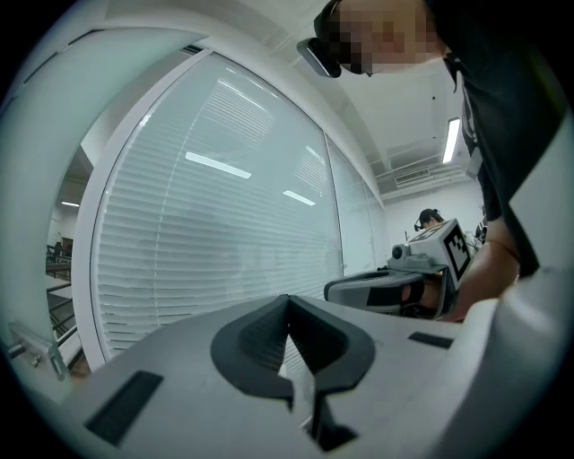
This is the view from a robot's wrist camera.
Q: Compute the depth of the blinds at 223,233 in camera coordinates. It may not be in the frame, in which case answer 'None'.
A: 387 mm
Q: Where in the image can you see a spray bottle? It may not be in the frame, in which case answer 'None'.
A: None
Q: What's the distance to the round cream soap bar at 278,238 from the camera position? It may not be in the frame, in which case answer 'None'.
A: None
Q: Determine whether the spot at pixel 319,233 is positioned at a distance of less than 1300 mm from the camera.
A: Yes
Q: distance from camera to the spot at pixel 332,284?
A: 146 mm
